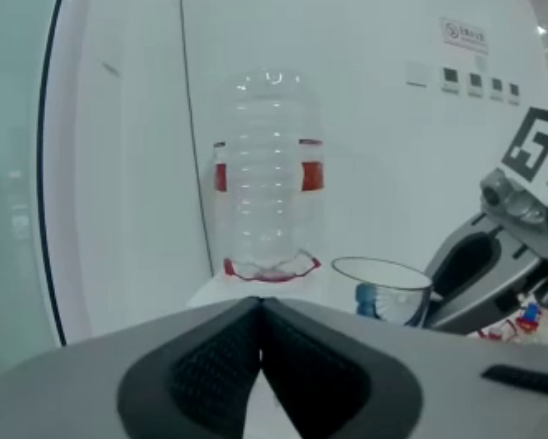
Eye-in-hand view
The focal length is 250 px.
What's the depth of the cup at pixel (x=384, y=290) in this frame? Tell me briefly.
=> 147 millimeters.
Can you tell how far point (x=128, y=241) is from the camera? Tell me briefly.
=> The depth is 745 millimeters.
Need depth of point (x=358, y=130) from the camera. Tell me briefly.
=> The depth is 744 millimeters.
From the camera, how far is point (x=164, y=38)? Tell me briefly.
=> It's roughly 621 millimeters from the lens.
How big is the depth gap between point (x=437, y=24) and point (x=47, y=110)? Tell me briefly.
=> Point (x=437, y=24) is 305 millimeters farther back.
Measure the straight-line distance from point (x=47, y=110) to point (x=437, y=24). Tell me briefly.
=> Straight line: 1277 millimeters.
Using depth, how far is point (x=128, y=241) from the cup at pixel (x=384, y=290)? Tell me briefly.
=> ~806 millimeters
